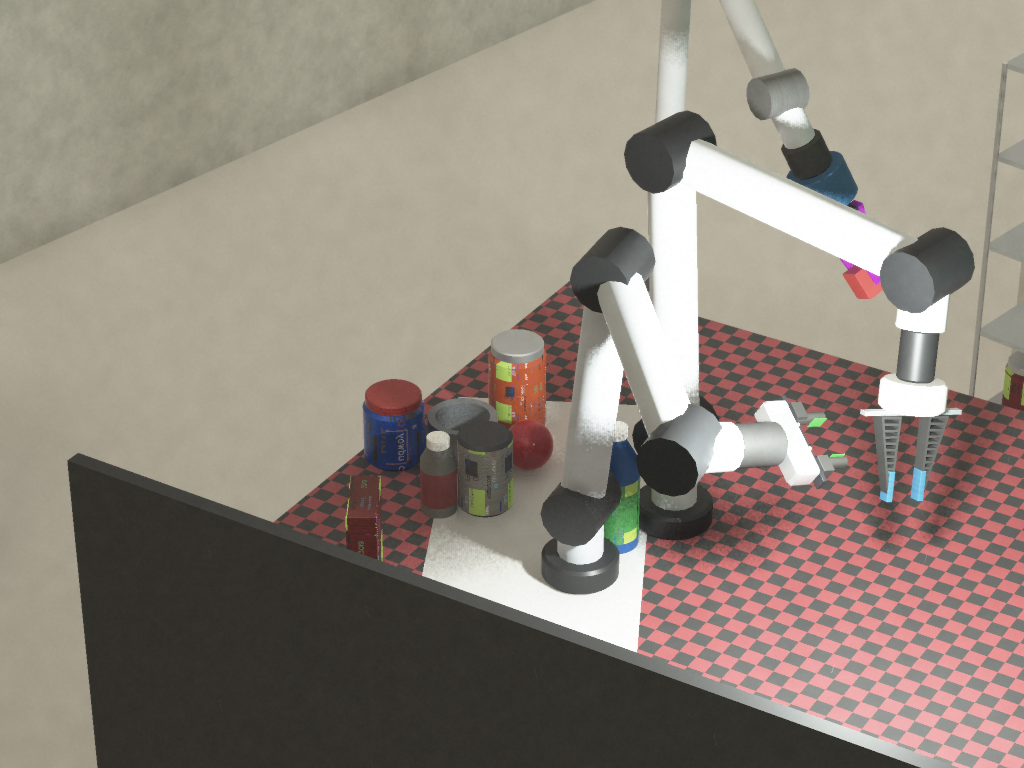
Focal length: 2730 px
Q1. distance from camera to the ball at (531, 445)?
[A] 31.2 ft
[B] 7.5 ft
[C] 12.1 ft
[D] 19.4 ft
A1. [C]

Q2. Give me the range from the camera to the jar at (393, 425).
[A] 12.1 ft
[B] 6.0 ft
[C] 24.2 ft
A2. [A]

Q3. How far does the can at (485, 468) lie from the point of view of this shot?
[A] 11.8 ft
[B] 7.0 ft
[C] 19.7 ft
[D] 4.2 ft
A3. [A]

Q4. Which is nearer to the camera, would you say: pixel (501, 317) or the bottle at (438, 477)?
[A] pixel (501, 317)
[B] the bottle at (438, 477)
A4. [B]

Q5. Say which is more distant from the camera: pixel (423, 386) or pixel (780, 190).
[A] pixel (423, 386)
[B] pixel (780, 190)
A5. [A]

Q6. Pick the nearer of pixel (312, 541) and pixel (859, 276).
[A] pixel (859, 276)
[B] pixel (312, 541)
A6. [B]

Q7. Between pixel (216, 474) and pixel (729, 380), what's closest to the camera?
[A] pixel (216, 474)
[B] pixel (729, 380)
A7. [B]

